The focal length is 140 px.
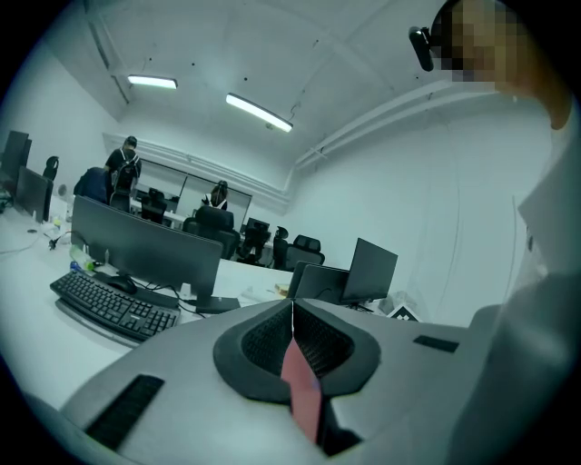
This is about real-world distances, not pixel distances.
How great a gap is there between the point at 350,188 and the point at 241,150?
2644 millimetres

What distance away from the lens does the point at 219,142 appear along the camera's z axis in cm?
266.2

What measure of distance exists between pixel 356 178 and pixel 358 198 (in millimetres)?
364

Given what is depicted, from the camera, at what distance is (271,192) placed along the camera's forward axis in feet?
11.130

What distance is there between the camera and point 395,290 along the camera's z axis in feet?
3.503

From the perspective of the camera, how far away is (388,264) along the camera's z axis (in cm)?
89.0

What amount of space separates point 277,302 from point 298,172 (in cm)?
384.9

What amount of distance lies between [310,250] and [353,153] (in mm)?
1833

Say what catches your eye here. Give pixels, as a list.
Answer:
- keyboard (114, 306)

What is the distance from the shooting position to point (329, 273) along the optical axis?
746mm

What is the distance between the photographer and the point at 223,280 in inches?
29.35

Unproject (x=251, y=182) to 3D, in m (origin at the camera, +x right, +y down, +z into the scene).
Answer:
(-0.931, -1.155, 2.978)

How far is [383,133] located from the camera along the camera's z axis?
1563mm

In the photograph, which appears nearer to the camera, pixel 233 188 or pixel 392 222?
pixel 392 222

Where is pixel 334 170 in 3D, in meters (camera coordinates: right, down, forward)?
(0.811, -1.178, 2.410)

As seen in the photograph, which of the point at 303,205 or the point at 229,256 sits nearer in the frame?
the point at 229,256

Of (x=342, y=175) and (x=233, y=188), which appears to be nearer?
(x=342, y=175)

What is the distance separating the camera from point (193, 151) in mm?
2468
